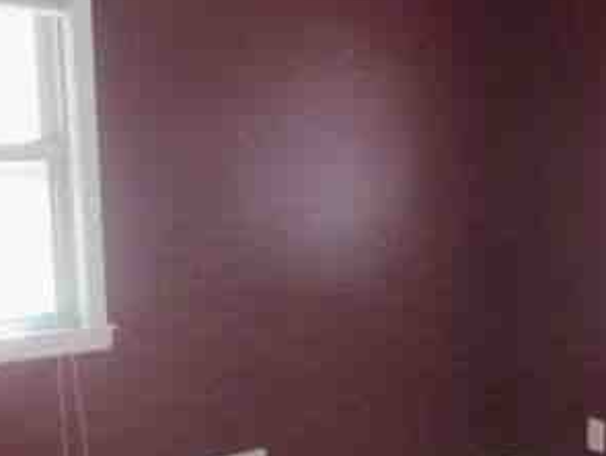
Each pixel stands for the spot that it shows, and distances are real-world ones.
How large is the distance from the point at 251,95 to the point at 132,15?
47 centimetres

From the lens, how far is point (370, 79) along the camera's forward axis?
3521 mm

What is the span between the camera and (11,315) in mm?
2995

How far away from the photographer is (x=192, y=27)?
315 cm

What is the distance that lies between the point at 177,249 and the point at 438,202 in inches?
44.5

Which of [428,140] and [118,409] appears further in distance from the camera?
[428,140]

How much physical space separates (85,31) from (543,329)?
214 centimetres

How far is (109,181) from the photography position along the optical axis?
3.03m

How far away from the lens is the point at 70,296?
10.1ft

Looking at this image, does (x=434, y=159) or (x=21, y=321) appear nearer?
(x=21, y=321)

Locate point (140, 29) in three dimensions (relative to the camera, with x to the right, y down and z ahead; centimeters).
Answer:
(-50, -62, 305)

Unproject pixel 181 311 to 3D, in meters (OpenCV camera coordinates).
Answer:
(-0.41, 0.29, 3.18)

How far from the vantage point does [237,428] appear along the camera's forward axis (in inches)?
130

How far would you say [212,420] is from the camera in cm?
326

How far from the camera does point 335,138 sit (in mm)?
3455

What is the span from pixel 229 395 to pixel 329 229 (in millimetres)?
714

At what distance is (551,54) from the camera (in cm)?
374

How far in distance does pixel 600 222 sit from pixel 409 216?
748 millimetres

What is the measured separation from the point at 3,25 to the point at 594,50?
211 centimetres

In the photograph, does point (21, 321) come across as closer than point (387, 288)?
Yes

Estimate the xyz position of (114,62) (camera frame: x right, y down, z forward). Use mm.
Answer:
(-582, -509, 3016)
